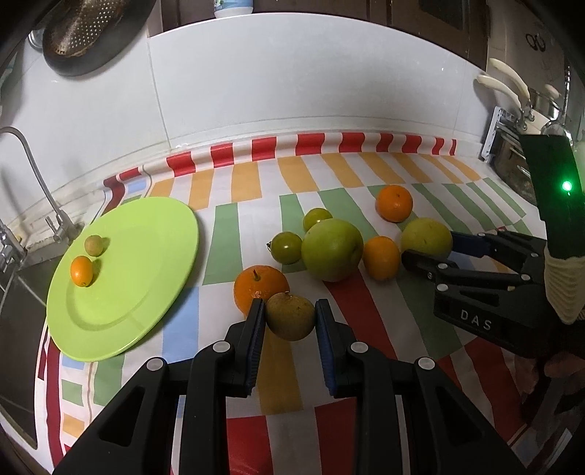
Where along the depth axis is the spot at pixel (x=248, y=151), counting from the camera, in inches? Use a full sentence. The spot at pixel (x=248, y=151) has a depth from the camera of 12.7 inches.
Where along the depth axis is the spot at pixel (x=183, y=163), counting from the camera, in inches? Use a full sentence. The spot at pixel (x=183, y=163) has a depth from the camera of 12.3 inches.
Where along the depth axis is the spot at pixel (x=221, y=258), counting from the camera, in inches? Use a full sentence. The spot at pixel (x=221, y=258) has a depth from the camera of 8.1 inches.
